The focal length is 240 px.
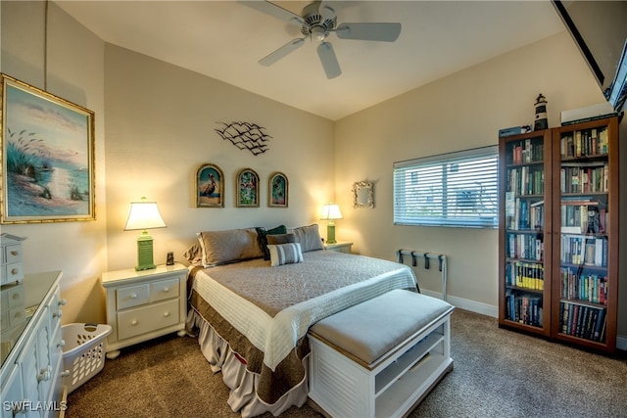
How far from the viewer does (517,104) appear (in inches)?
99.1

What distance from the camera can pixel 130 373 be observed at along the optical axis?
183 centimetres

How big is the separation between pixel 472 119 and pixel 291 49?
7.23 feet

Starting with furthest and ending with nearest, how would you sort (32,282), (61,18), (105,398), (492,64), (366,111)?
(366,111) > (492,64) > (61,18) > (105,398) > (32,282)

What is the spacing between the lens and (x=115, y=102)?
2389mm

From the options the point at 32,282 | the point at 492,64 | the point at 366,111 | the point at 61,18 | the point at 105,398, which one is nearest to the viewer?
the point at 32,282

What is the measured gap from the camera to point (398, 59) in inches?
103

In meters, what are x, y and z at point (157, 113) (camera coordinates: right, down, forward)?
(-1.69, -1.04, 2.63)

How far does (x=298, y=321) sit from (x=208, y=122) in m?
2.60

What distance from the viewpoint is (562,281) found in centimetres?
215

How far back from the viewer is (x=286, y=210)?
3748mm

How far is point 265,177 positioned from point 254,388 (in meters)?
2.58

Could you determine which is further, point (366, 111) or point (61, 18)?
point (366, 111)

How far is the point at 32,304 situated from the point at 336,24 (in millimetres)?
2560

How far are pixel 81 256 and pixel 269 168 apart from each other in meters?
2.24

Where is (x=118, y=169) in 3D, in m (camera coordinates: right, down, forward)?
(-1.92, -0.39, 2.40)

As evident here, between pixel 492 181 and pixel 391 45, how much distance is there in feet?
5.96

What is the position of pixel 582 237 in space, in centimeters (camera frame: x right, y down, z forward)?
(231, 24, 209)

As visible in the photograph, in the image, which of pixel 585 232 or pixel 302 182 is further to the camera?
pixel 302 182

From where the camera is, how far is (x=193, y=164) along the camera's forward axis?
288 cm

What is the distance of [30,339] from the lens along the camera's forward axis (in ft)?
2.92

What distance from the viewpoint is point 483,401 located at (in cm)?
154

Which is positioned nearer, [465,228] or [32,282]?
[32,282]
